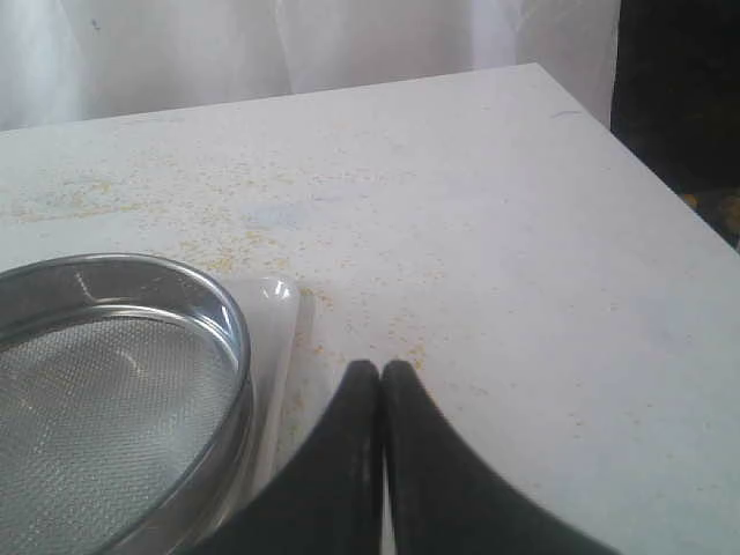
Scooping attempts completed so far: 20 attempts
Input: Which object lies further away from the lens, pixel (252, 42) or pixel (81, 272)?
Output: pixel (252, 42)
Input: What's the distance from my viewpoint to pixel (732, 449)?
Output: about 26.9 cm
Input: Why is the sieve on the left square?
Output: The sieve on the left is actually round, not square.
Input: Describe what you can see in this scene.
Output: A round metal sieve sits on a pale tray or board at the left of a white surface. Fine yellowish-brown crumbs or powder are scattered over the surface, and there is pale sheet-like material behind it. Dark gripper parts reach in from the bottom of the photo.
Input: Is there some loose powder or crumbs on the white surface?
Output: Yes, yellowish-brown bits are scattered across it.
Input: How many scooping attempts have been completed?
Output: 20 attempts
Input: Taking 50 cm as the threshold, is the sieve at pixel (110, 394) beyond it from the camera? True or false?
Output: false
